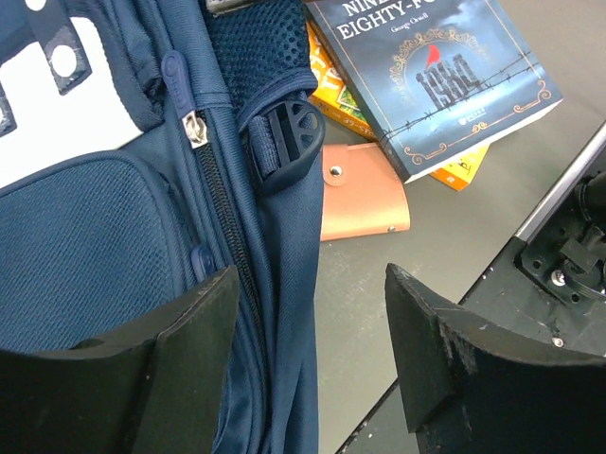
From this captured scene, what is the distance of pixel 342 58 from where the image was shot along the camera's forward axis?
31.3cm

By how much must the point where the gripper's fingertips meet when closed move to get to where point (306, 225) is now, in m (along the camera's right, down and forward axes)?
(-0.002, -0.020, 0.012)

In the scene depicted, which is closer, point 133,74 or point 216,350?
point 216,350

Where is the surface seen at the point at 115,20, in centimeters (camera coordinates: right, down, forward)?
(-9.2, -10.0, 17.6)

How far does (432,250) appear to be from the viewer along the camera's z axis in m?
0.318

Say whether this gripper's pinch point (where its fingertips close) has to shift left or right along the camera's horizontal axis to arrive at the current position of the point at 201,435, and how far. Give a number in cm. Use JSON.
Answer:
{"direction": "left", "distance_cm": 3.1}

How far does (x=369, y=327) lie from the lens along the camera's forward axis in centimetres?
29.9

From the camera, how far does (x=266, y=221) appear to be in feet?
0.554

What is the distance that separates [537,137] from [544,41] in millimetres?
113

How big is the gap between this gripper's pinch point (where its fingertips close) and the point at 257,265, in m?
0.029

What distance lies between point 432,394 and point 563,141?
36.2 cm

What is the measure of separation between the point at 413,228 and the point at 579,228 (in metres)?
0.146

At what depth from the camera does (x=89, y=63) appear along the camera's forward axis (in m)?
0.184

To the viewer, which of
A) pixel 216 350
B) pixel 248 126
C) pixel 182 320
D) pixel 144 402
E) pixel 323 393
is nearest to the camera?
pixel 144 402

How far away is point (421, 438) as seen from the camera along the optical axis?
100 millimetres

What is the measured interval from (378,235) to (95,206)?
0.708ft

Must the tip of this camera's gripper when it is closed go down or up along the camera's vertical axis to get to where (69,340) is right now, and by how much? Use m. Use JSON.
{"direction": "down", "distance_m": 0.035}

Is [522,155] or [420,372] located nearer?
[420,372]

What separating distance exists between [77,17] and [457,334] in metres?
0.224

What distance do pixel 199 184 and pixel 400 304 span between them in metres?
0.102

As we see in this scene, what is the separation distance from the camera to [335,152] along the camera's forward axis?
311 millimetres

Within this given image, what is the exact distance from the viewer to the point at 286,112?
0.153 metres

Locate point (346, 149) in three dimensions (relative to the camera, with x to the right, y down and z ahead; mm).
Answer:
(32, -66, 313)

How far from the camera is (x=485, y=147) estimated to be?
0.316 meters

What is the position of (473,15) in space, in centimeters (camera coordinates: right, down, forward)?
(14.5, -18.5, 31.9)

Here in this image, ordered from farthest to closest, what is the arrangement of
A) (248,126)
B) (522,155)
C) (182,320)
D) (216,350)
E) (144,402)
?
1. (522,155)
2. (248,126)
3. (216,350)
4. (182,320)
5. (144,402)

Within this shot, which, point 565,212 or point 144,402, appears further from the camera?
point 565,212
